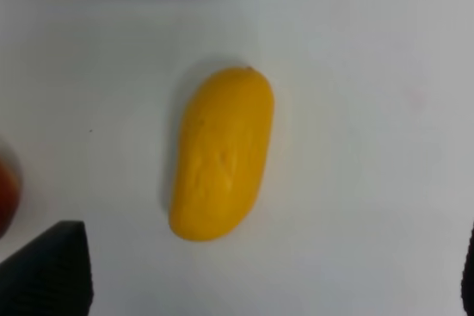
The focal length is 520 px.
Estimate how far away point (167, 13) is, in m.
0.333
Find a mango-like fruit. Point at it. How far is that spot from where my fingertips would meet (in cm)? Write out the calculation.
Where the fingertips would meet: at (284, 264), depth ≈ 12.0 cm
Mango-like fruit: at (226, 121), depth ≈ 28.3 cm
Forward = object depth - fingertip depth = 28.3 - 12.0 = 16.3 cm
Right of the fingertips ≈ -2.5 cm
Down from the fingertips ≈ -3.6 cm
Total distance = √(forward² + right² + down²) = √(16.3² + (-2.5)² + (-3.6)²) = 16.9 cm
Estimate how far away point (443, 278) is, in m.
0.317
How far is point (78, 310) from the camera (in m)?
0.114
